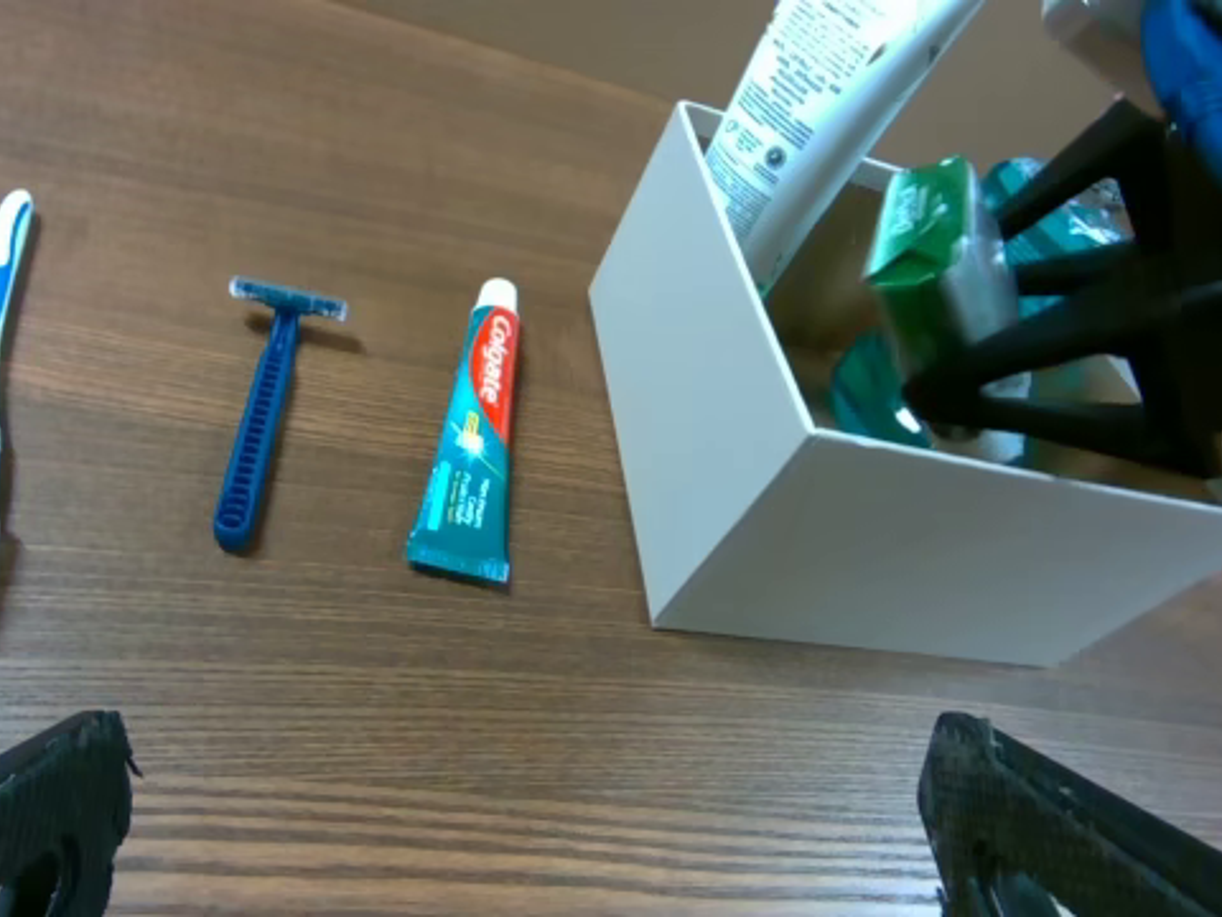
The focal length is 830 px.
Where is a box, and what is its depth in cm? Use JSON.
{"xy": [826, 536], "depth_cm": 24.8}
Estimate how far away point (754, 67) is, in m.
0.30
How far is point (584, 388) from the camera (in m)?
0.36
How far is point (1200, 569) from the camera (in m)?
0.28
